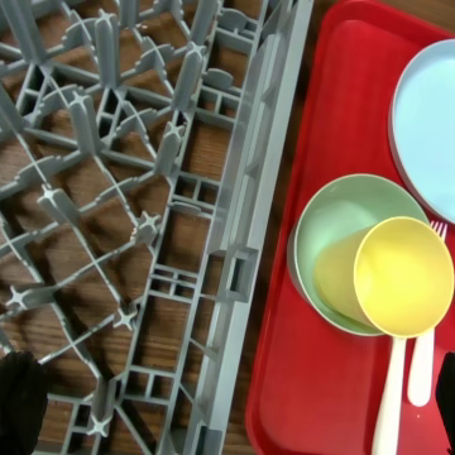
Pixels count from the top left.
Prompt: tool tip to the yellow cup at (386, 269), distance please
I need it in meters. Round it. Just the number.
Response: 0.25

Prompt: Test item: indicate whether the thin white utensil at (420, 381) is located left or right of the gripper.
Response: right

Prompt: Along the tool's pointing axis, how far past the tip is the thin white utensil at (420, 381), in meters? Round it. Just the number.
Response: 0.18

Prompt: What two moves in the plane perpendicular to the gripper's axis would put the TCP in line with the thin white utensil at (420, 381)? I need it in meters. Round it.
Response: 0.15 to the right; 0.20 down

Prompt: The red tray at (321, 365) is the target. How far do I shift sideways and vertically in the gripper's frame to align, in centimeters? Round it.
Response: 6 to the right; 17 down

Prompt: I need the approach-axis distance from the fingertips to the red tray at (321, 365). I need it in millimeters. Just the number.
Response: 179

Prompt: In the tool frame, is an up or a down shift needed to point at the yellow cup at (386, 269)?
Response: down

